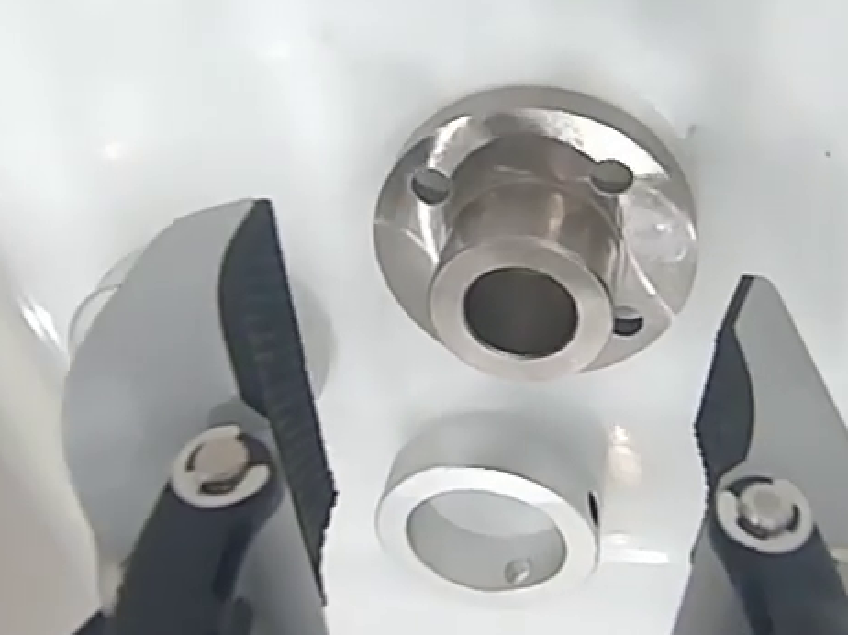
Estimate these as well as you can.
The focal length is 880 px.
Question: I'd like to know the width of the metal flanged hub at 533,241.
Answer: I'd estimate 2.2 in.

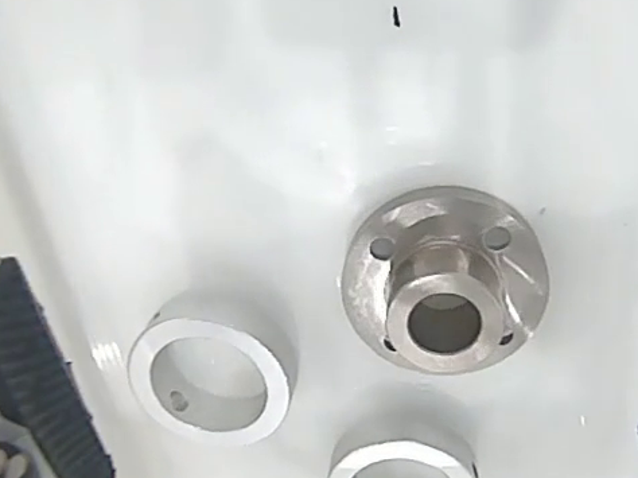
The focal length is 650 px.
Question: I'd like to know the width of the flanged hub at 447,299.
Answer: I'd estimate 2.2 in.

